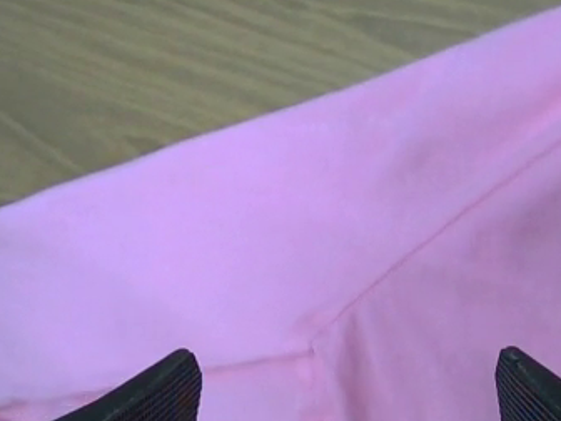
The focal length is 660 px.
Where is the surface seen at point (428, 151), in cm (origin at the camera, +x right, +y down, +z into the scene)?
(6.0, -2.4, 26.4)

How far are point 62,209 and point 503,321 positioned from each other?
0.26 meters

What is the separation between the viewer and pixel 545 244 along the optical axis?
9.15 inches

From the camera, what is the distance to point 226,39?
0.33m

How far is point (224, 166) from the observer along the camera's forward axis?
0.33 meters

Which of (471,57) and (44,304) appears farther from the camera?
(44,304)

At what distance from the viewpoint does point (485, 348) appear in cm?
24.1

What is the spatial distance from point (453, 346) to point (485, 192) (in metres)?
0.06

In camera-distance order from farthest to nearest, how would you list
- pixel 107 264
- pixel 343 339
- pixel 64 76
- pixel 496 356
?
pixel 64 76 → pixel 107 264 → pixel 343 339 → pixel 496 356

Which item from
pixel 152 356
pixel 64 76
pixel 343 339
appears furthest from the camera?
pixel 64 76

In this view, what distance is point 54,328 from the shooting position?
0.39 m

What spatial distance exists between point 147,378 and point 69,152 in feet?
0.95

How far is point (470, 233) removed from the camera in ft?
0.82

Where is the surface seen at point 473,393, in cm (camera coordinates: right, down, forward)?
(7.4, 7.1, 24.1)

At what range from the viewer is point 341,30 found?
295 mm

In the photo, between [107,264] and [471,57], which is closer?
[471,57]

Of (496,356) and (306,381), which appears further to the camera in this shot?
(306,381)

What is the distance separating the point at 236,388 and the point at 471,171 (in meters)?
0.15

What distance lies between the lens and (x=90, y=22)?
1.292 feet

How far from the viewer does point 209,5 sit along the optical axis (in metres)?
0.34

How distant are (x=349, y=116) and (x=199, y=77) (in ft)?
0.30

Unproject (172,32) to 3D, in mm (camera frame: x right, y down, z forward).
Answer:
(-54, -90, 356)

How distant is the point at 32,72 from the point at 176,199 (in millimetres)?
144
